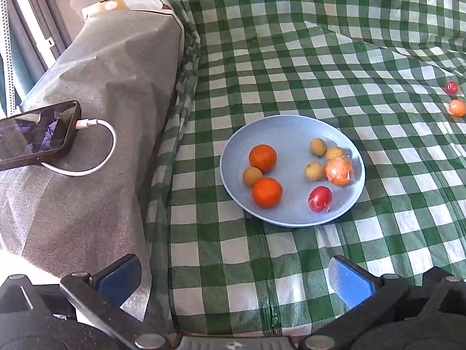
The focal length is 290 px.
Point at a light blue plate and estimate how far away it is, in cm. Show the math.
Pixel: (289, 134)
Edges: (219, 171), (364, 171)
Span in pixels = 364 - 219 = 145 px
Actual span ≈ 19.7 cm
Distance from the camera = focal length × actual span / span in pixels = 290 × 19.7 / 145 = 39.4 cm
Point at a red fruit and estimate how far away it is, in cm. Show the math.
Pixel: (319, 200)
Edges: (319, 186), (319, 211)
Span in pixels = 211 - 186 = 25 px
Actual span ≈ 3.1 cm
Distance from the camera = focal length × actual span / span in pixels = 290 × 3.1 / 25 = 36.0 cm
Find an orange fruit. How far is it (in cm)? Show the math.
Pixel: (267, 190)
Edges: (251, 192), (282, 192)
Span in pixels = 282 - 251 = 31 px
Actual span ≈ 3.9 cm
Distance from the camera = focal length × actual span / span in pixels = 290 × 3.9 / 31 = 36.5 cm
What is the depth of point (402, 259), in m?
0.309
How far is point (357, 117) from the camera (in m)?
0.463
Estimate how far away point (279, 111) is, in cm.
48.9
